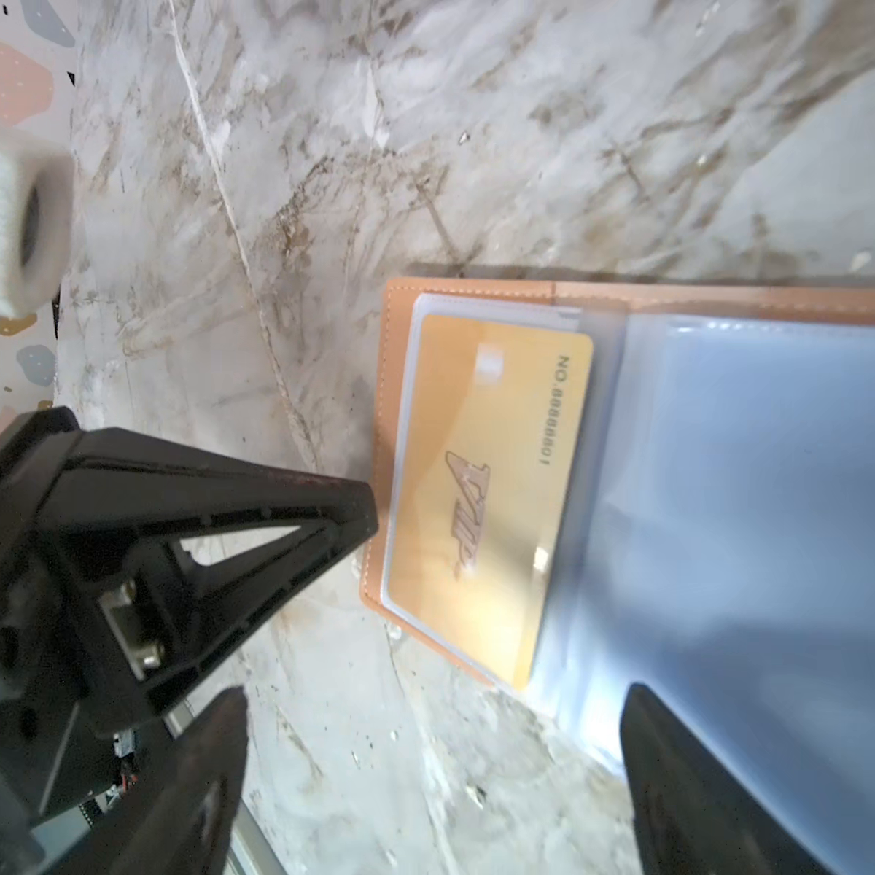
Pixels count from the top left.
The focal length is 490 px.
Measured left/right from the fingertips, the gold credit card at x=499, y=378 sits 1.6 cm to the right.
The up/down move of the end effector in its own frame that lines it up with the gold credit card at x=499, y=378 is 4.2 cm up.
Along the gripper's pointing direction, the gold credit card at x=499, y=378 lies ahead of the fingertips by 6.0 cm.
